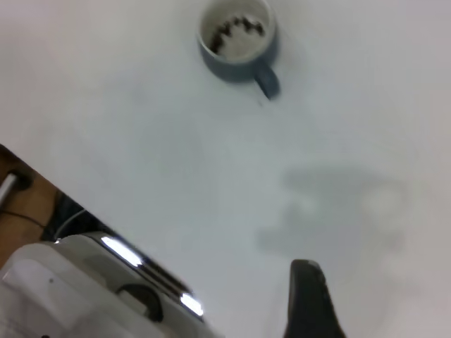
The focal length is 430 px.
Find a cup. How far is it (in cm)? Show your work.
Location: (237, 39)
Edge pixels: (201, 51), (276, 47)
Size in pixels = sqrt((276 - 201)^2 + (51 - 47)^2) = 75 px
Real size: about 8.4 cm
Distance from the camera = focal length * real size / size in pixels = 430 * 8.4 / 75 = 48.2 cm
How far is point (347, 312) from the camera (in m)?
0.52
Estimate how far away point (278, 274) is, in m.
0.53
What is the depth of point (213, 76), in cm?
53.7
